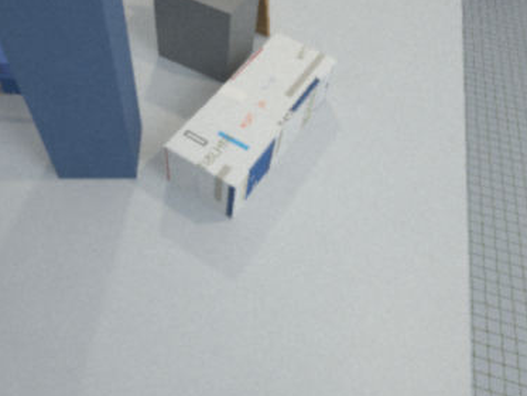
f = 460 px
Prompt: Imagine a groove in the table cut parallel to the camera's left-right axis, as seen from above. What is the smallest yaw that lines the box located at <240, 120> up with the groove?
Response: approximately 59 degrees

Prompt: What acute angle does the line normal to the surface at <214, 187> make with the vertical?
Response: approximately 90 degrees

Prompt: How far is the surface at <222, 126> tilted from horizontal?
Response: approximately 0 degrees

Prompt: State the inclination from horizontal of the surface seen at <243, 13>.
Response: approximately 89 degrees

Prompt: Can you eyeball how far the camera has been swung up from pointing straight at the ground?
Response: approximately 33 degrees

